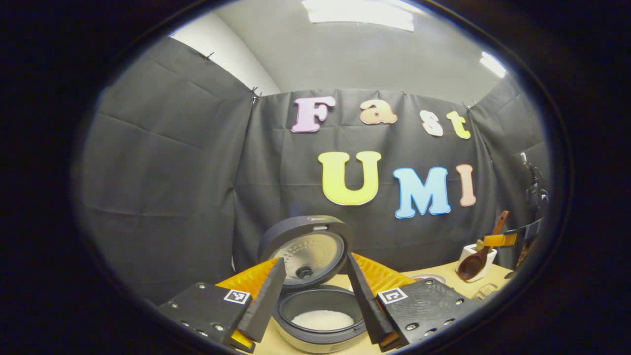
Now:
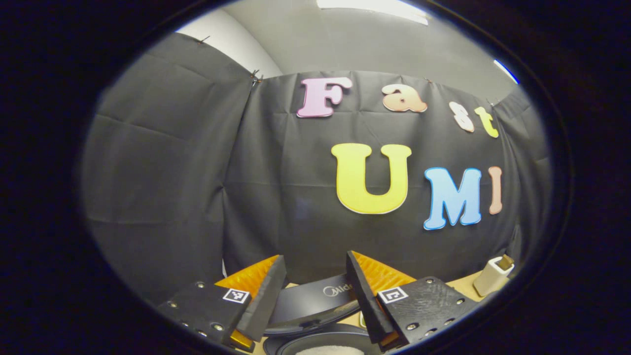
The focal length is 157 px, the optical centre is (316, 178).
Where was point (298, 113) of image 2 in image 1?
[293, 129]
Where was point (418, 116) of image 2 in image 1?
[389, 126]
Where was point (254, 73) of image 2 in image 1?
[254, 90]
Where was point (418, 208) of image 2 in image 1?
[389, 201]
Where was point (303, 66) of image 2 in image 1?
[296, 82]
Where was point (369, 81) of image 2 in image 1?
[350, 98]
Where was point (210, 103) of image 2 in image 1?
[220, 120]
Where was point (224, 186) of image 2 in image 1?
[234, 187]
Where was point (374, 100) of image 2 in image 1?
[353, 116]
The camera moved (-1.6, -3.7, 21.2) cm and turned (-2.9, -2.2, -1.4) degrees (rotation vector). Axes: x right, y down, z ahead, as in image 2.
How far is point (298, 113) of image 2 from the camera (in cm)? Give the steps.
In image 1: (293, 129)
Lens distortion: too large to triangulate
Estimated depth ≈ 74.9 cm
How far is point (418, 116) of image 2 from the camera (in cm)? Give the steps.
In image 1: (389, 126)
Lens distortion: too large to triangulate
Estimated depth ≈ 62.7 cm
